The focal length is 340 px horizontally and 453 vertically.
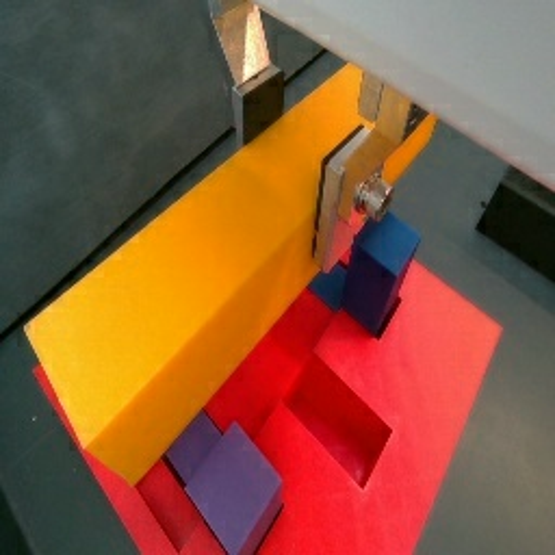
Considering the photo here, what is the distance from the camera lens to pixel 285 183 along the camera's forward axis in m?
0.126

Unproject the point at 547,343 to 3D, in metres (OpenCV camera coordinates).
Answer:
(0.238, 0.041, 0.289)

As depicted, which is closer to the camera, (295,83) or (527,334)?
(527,334)

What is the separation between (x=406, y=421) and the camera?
8.24 inches

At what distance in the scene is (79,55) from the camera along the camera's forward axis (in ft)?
1.043

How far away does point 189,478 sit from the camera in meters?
0.205

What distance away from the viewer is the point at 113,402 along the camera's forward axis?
8.7 cm

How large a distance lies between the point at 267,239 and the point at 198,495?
88 millimetres

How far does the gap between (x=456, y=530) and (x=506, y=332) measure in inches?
5.46

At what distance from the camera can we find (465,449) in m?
0.252

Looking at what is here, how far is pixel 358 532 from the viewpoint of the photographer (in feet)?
0.601

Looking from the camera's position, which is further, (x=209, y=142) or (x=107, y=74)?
(x=209, y=142)

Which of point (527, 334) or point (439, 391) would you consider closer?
point (439, 391)

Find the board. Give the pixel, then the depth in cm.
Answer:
[412, 380], 22.1 cm

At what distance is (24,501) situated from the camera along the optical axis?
239mm

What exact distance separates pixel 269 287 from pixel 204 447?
0.416 feet

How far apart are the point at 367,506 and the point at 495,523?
0.112 m

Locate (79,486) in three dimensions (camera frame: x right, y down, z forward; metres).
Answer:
(-0.138, 0.112, 0.243)
